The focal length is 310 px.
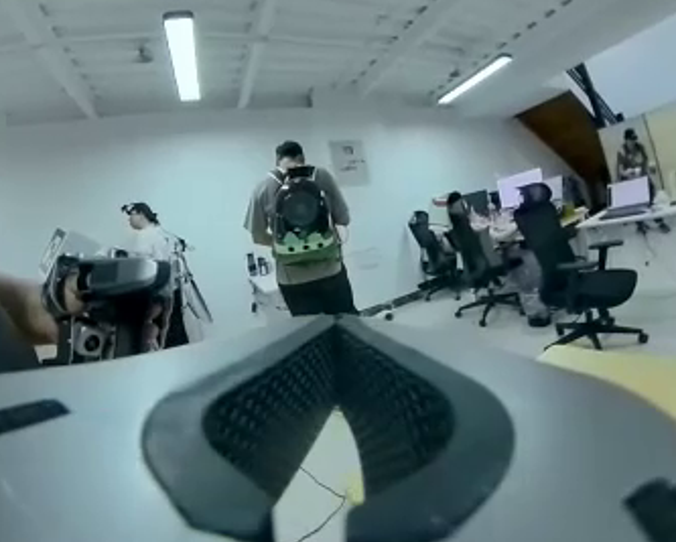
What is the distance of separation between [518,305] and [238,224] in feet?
9.760

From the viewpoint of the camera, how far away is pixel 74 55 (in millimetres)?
1693

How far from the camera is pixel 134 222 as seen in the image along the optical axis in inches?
98.36

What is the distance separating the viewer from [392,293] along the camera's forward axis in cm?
394.3

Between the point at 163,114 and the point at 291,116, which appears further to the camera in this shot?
the point at 291,116

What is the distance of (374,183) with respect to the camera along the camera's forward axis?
12.399 ft

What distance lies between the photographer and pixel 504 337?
2.355 m

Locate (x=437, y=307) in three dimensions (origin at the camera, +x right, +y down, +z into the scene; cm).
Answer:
(112.5, 44.4, 352.6)

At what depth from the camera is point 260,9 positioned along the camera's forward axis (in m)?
1.575

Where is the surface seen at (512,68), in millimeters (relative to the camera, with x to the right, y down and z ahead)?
(2478, -2622, 3230)

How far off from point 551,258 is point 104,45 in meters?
3.794

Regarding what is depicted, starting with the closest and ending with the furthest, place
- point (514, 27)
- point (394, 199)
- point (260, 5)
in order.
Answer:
point (260, 5) < point (514, 27) < point (394, 199)

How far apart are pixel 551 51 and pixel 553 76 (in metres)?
0.429

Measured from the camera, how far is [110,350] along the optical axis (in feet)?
0.897

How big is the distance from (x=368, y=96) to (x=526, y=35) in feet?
7.221

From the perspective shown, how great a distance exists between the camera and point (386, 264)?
152.86 inches

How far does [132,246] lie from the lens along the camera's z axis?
2.562m

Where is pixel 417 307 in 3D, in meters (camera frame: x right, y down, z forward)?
(0.934, 0.453, 3.708)

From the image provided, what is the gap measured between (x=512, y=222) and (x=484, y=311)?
987 mm

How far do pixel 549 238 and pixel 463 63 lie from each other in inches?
111.51

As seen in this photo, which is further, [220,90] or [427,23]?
[220,90]

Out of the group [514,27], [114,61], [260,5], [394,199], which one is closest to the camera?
[260,5]

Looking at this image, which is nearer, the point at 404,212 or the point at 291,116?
the point at 291,116
